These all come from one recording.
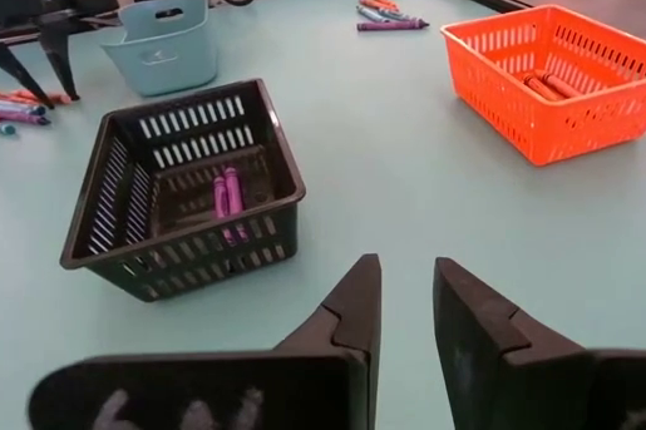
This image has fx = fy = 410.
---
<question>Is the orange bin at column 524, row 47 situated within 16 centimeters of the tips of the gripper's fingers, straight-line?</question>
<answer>nope</answer>
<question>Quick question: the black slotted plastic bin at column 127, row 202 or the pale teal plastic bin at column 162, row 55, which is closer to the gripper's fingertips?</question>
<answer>black slotted plastic bin</answer>
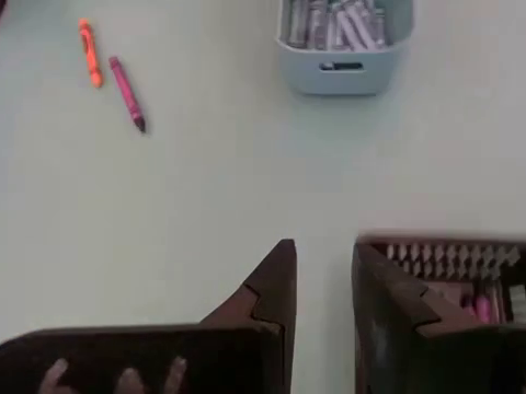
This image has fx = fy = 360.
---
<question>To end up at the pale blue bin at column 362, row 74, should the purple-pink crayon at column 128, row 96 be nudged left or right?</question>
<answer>right</answer>
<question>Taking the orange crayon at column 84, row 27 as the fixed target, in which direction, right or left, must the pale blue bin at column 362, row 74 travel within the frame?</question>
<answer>left</answer>
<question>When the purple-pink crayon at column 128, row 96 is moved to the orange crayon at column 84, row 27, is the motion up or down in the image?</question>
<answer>up</answer>
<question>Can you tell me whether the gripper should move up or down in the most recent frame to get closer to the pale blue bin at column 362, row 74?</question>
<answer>up</answer>
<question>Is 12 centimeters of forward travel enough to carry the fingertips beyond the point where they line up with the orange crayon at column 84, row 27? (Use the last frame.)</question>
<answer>nope</answer>
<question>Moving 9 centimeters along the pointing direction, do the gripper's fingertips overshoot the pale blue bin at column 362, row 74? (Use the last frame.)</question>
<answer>nope</answer>
